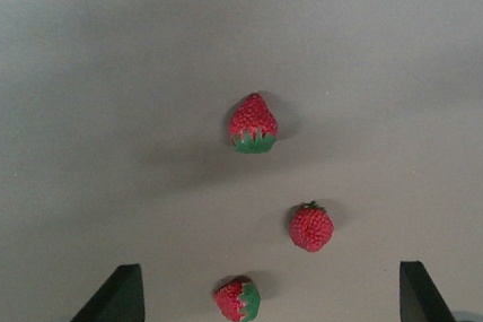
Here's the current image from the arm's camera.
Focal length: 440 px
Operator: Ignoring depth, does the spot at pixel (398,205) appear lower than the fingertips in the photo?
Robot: no
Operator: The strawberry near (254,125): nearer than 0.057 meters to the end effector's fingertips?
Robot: no
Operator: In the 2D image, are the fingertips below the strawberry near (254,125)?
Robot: yes
